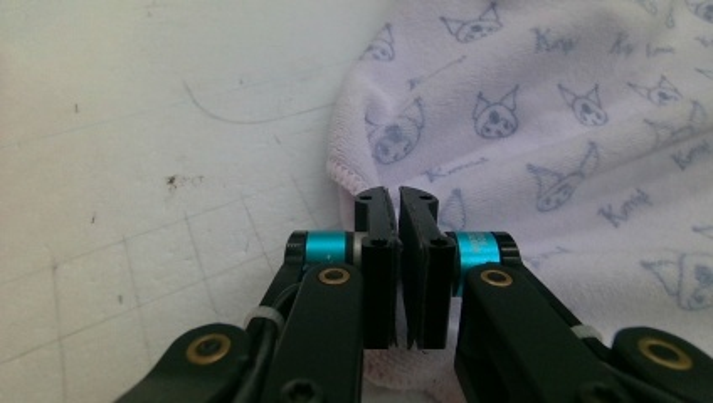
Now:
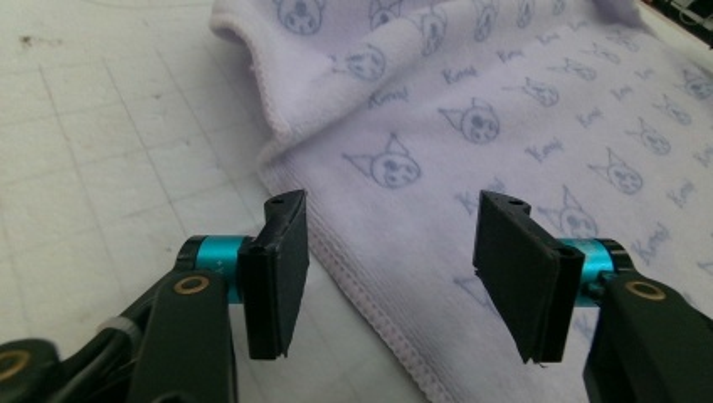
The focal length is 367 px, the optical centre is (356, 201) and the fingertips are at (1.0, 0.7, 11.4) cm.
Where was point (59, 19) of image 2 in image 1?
[199, 148]
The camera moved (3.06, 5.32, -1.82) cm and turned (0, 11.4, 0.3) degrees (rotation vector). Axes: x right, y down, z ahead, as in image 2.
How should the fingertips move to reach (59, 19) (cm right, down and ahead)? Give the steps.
In image 1: (199, 148)
Lens distortion: small
Corrected for the turn = (199, 148) rotated by (0, -11.4, -0.3) degrees = (103, 143)
Parallax in y = 143 - 19 = 124 px
Pixels from centre = 143 - 201 = -58 px
Depth = (focal length * move down - pixels from centre * move ahead) / parallax = (367 * 5.32 - (-58) * (-1.82)) / 124 = (1952.44 - 105.56) / 124 = 1846.88 / 124 = 14.9 cm
Right of the camera ~ -12.2 cm
Down from the camera ~ -7.6 cm
From the fingertips = (right, down, depth) - fingertips = (-12.2, -7.6, 14.9) - (1.0, 0.7, 11.4) = (-13.2, -8.3, 3.5) cm
Between the fingers? no
